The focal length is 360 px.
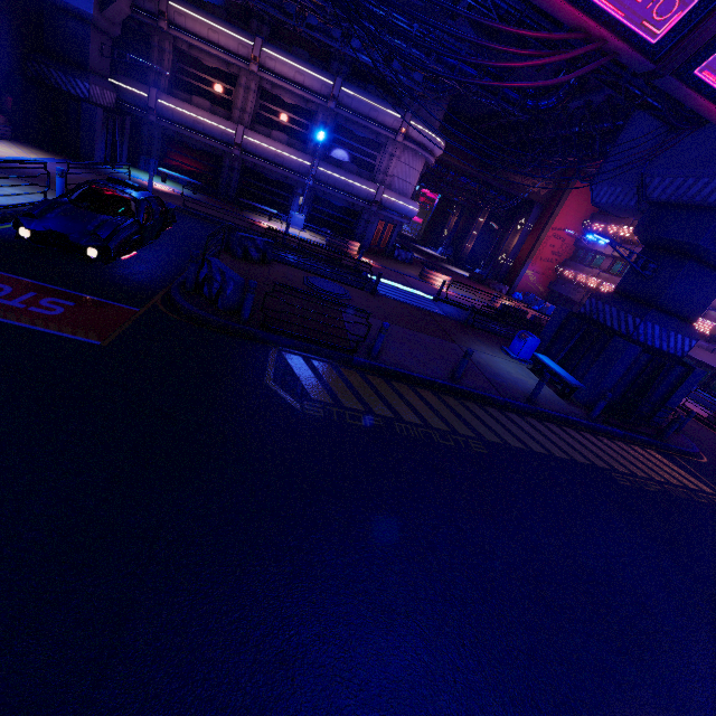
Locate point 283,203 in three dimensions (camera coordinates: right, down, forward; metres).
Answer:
(-5.41, -11.27, 26.03)

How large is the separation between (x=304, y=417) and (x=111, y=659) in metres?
4.22

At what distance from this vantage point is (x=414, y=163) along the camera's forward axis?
26.2 m

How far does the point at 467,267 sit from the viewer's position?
44438 mm

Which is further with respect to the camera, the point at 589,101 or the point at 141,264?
the point at 589,101

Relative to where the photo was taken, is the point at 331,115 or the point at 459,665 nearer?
the point at 459,665

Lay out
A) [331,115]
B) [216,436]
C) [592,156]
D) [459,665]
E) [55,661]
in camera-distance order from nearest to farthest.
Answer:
[55,661] < [459,665] < [216,436] < [592,156] < [331,115]

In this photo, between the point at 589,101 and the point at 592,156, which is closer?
the point at 589,101

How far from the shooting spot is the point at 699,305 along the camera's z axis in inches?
513

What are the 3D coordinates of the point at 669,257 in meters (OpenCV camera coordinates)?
(11.11, -3.57, 12.77)

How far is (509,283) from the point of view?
38.4m

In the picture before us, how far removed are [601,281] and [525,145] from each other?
13532mm

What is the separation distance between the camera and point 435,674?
3779 mm

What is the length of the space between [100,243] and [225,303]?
9.98 ft

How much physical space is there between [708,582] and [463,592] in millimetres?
5944

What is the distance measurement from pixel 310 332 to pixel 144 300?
410cm

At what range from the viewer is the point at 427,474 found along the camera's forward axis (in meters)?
6.68

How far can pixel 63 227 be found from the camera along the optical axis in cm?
816

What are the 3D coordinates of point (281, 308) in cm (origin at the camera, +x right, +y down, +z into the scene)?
(-233, -151, 1087)

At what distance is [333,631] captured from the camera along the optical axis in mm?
3781

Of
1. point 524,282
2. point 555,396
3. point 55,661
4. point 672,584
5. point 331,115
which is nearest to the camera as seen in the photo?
point 55,661

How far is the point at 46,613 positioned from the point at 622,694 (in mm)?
6299

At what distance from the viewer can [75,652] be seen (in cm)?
294
